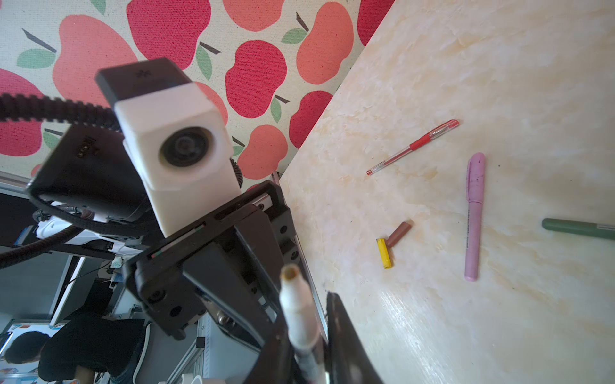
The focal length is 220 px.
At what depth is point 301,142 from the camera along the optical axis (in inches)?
27.78

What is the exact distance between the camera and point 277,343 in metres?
0.066

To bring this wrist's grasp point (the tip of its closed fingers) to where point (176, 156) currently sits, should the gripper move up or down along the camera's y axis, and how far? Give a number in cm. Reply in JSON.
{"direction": "up", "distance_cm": 6.0}

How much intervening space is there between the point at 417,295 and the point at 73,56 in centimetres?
73.8

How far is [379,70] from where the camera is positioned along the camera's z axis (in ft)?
1.553

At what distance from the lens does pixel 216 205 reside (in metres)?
0.142

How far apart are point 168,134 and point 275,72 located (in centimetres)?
56.1

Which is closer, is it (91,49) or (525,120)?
(525,120)

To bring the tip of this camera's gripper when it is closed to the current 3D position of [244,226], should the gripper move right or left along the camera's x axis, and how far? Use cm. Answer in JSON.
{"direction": "left", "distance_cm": 3.9}

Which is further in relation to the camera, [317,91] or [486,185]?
[317,91]

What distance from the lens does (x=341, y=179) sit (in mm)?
449

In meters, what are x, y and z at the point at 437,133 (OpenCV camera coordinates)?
(0.185, -0.067, 0.313)

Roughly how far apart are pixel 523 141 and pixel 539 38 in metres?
0.129

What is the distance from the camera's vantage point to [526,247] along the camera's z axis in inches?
8.19

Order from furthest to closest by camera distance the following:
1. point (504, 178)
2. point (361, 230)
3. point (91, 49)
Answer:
1. point (91, 49)
2. point (361, 230)
3. point (504, 178)

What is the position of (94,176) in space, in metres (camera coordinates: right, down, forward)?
(-0.141, -0.004, 0.141)

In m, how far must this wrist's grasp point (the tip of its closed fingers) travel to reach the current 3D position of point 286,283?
0.046

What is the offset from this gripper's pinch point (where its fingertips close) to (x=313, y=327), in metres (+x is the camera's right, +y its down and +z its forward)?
(0.002, -0.010, -0.031)

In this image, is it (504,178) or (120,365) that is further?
(120,365)

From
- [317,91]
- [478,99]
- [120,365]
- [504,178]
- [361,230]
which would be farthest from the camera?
[120,365]

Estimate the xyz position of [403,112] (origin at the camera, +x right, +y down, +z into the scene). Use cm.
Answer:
(16.5, -11.5, 38.2)

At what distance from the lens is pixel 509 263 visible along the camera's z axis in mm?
214

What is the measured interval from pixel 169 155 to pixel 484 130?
336 mm

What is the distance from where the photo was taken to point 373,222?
351 millimetres

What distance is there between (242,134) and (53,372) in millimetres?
1767

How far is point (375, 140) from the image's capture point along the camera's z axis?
0.410 meters

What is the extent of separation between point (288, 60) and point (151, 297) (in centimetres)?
58.0
